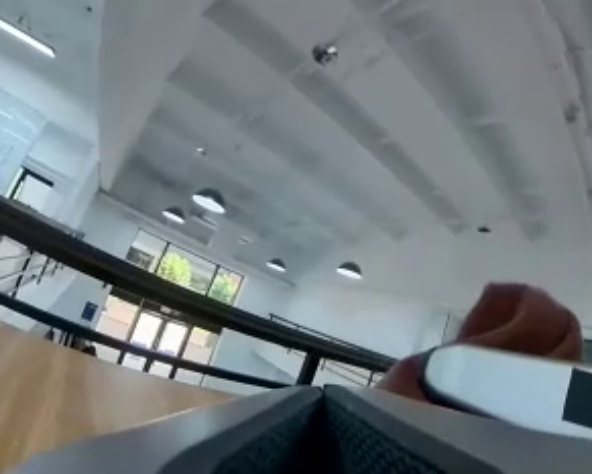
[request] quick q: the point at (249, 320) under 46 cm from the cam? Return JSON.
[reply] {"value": false}
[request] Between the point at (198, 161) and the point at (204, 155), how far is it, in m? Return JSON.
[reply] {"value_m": 0.437}
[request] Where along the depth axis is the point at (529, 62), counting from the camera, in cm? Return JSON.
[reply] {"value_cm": 206.8}
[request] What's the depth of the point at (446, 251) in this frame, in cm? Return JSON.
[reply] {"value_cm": 573.2}
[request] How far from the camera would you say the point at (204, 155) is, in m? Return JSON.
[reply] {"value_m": 5.972}
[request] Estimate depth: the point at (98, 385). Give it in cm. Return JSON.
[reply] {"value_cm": 60.4}
